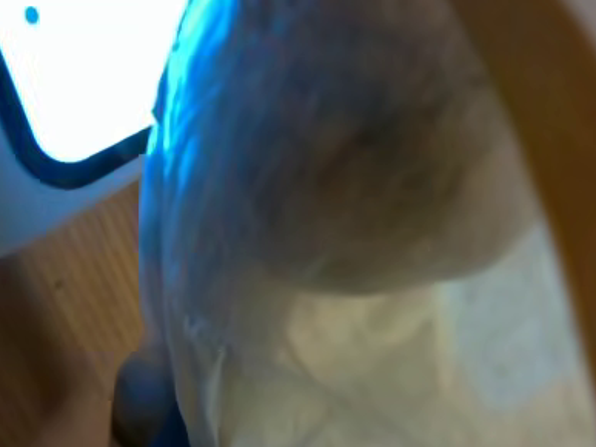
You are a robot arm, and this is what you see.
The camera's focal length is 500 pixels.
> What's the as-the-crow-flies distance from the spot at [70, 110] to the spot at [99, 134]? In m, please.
0.010 m
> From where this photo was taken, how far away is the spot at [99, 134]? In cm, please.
11.7 cm
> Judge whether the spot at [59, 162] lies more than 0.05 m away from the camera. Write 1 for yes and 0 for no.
1
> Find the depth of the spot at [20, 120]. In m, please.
0.097 m
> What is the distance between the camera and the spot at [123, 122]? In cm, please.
12.4 cm
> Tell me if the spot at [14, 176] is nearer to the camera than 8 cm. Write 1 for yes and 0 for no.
0
